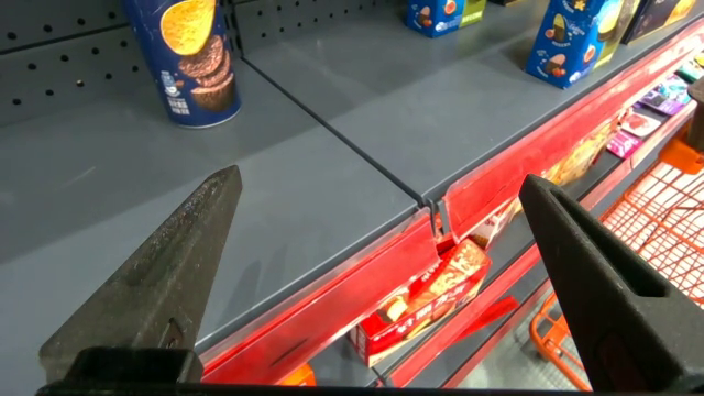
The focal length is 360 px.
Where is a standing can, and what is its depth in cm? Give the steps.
Location: (187, 55)
Opposite edges: (149, 67), (229, 50)
Size in the image = √((229 − 149)² + (67 − 50)²) = 82 px
Actual size ≈ 5.7 cm
Distance from the camera = focal length × actual size / size in the image = 360 × 5.7 / 82 = 25.0 cm
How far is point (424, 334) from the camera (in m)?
0.619
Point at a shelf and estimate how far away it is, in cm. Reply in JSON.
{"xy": [330, 110], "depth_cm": 30.6}
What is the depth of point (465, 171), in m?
0.268
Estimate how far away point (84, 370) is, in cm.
6.0
